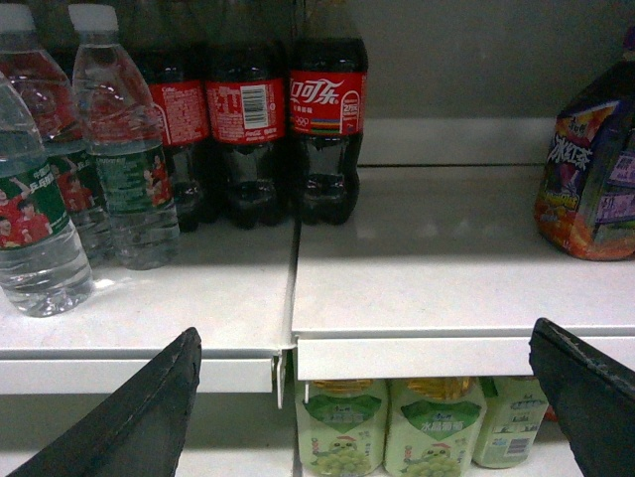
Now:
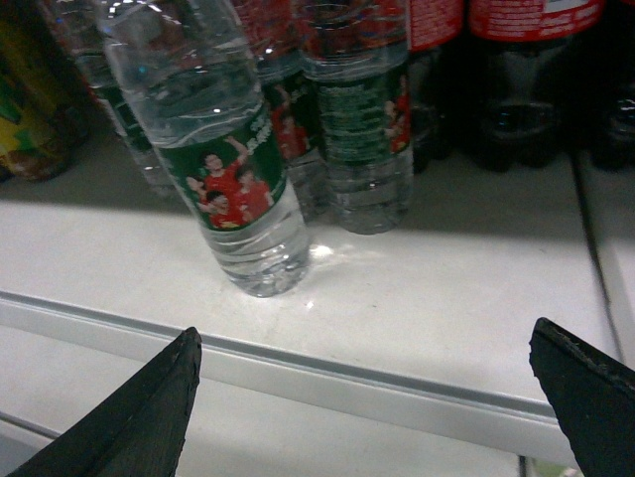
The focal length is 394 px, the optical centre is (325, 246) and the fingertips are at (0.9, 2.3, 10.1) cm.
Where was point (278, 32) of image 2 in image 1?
[65, 125]
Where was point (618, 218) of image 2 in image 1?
[308, 247]
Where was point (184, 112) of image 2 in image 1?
out of view
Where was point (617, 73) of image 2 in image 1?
[301, 166]
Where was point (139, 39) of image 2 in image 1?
out of view
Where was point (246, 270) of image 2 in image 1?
[27, 290]
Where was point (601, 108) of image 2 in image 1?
[299, 187]
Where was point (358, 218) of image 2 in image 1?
[134, 256]
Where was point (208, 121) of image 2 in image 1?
out of view
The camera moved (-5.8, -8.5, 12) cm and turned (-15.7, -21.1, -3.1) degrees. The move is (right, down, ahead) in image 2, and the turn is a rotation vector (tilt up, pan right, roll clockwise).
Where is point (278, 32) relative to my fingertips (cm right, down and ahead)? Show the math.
Same point in image 1: (65, 125)
Lens distortion: too large to triangulate
Depth ≈ 22.2 cm
Right of the camera ≈ -2.7 cm
Down from the camera ≈ -12.2 cm
Offset = (right, down, depth) − fingertips = (-2.7, -12.2, 22.2) − (0.9, 2.3, 10.1) = (-3.6, -14.5, 12.1) cm
Between the fingers? no
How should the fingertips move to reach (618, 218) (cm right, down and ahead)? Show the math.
Same point in image 1: (308, 247)
Lens distortion: small
Corrected for the turn = (308, 247) rotated by (15.7, 21.1, 3.1) degrees = (464, 135)
Shift in x = 464 − 618 = -154 px
Pixels from centre = 464 − 325 = 139 px
Depth = (focal length × move right − pixels from centre × move ahead) ÷ shift = (394 × (-5.8) − 139 × 12) ÷ (-154) = (-2285.2 − 1668) ÷ (-154) = -3953.2 ÷ (-154) = 25.7 cm
Right of the camera ≈ 19.3 cm
Down from the camera ≈ -1.9 cm
Offset = (right, down, depth) − fingertips = (19.3, -1.9, 25.7) − (0.9, 2.3, 10.1) = (18.4, -4.2, 15.6) cm
Between the fingers? no
